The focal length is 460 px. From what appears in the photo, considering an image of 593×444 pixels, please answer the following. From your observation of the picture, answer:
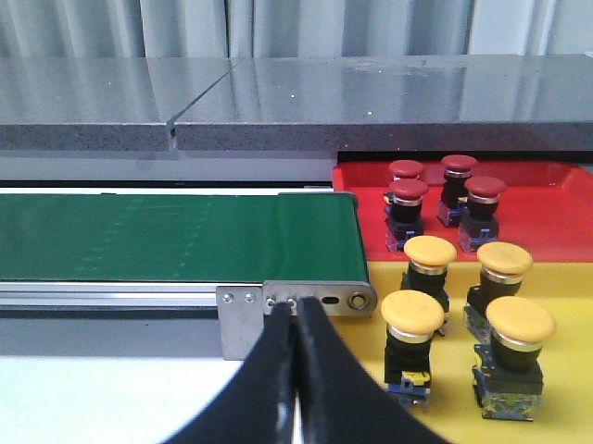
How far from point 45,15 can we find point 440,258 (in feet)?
4.039

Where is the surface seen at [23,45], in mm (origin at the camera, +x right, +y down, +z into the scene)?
(-699, -430, 1192)

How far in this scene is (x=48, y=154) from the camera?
64.2 cm

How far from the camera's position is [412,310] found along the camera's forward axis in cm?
28.3

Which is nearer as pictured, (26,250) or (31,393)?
(31,393)

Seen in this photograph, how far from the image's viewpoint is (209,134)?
0.602m

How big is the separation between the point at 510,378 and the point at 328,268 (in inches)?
5.32

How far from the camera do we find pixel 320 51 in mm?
1163

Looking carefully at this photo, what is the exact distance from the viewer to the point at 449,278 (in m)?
0.407

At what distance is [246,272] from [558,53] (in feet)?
3.547

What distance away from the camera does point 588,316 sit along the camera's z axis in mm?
387

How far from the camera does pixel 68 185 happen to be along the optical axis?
0.668 meters

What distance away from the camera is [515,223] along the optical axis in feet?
1.738

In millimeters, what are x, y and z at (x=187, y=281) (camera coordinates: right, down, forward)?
(-76, 51, 329)

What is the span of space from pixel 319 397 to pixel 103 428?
0.937 feet

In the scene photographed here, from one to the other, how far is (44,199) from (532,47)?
108.8cm

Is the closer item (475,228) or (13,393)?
(13,393)

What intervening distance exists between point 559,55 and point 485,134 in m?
0.654

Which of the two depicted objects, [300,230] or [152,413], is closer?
[152,413]

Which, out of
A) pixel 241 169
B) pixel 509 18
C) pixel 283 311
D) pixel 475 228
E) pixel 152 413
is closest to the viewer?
pixel 283 311

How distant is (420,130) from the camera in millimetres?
584

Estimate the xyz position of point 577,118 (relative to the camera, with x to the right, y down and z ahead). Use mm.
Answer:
(357, -116, 578)

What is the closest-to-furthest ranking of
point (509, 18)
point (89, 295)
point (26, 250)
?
point (89, 295), point (26, 250), point (509, 18)
